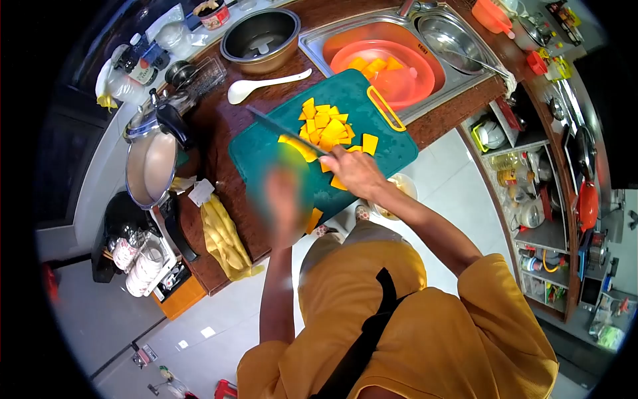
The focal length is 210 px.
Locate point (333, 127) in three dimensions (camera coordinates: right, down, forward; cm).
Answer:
(-2.5, -16.4, 43.4)

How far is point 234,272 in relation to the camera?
43.4 centimetres

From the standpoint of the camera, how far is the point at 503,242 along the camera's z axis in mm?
1586

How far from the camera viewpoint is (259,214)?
0.45m

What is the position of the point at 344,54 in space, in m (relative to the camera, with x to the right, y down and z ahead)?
(-0.002, -0.506, 0.569)

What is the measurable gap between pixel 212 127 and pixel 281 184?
260mm

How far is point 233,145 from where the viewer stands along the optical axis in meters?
0.44

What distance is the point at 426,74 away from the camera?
1.848 feet

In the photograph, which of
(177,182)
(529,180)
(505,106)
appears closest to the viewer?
(177,182)

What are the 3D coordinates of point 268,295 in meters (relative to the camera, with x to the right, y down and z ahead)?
(-0.138, 0.170, 0.328)

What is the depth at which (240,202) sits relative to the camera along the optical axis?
44.7 cm

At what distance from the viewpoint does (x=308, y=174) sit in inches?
17.69

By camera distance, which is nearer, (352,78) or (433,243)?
(433,243)

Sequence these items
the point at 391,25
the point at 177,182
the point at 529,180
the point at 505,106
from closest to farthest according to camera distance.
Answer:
the point at 177,182, the point at 391,25, the point at 505,106, the point at 529,180

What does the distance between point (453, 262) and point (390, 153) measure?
0.957 ft

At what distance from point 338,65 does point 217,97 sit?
411 mm

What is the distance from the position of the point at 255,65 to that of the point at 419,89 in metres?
0.55

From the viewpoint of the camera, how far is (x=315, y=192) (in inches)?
17.91

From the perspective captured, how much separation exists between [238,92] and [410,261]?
0.57 metres

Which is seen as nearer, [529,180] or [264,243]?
[264,243]

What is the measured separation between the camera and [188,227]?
0.42 metres

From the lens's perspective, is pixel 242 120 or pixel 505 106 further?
pixel 505 106

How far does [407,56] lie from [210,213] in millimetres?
782
